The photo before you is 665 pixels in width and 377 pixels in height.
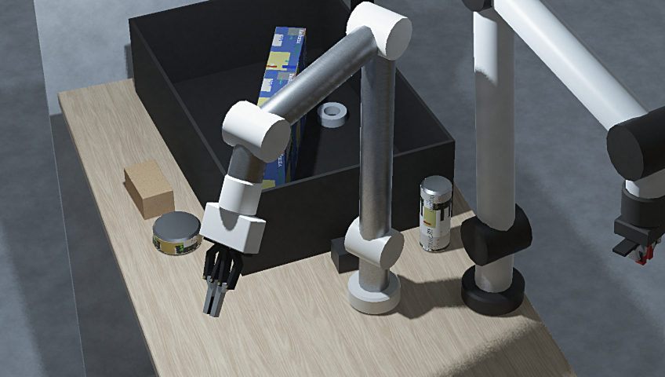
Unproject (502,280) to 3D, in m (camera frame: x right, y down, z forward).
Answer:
(0.281, 0.152, 2.834)

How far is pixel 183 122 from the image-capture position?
10.025 ft

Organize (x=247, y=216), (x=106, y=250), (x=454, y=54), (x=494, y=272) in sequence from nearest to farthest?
(x=247, y=216) → (x=494, y=272) → (x=106, y=250) → (x=454, y=54)

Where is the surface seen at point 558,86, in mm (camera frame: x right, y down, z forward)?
(654, -294, 4954)

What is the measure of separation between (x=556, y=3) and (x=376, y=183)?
8.953 ft

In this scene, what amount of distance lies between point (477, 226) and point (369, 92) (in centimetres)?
31.3

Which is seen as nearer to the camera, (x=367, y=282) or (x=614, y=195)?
(x=367, y=282)

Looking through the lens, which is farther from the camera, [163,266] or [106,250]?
[106,250]

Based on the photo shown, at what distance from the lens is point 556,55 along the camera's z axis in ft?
7.923

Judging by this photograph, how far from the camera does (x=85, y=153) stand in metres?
3.217

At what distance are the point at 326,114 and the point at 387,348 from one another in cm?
65.2

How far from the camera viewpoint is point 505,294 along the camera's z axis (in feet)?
9.328

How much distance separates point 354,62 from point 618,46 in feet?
8.970

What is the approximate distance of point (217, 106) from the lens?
3.327m

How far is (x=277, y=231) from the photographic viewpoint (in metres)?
2.910

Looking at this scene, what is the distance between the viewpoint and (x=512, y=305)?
112.09 inches

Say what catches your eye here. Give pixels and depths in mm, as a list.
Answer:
- block [343, 257]: 2919 mm
- can [435, 214]: 2924 mm

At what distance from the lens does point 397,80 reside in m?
3.123
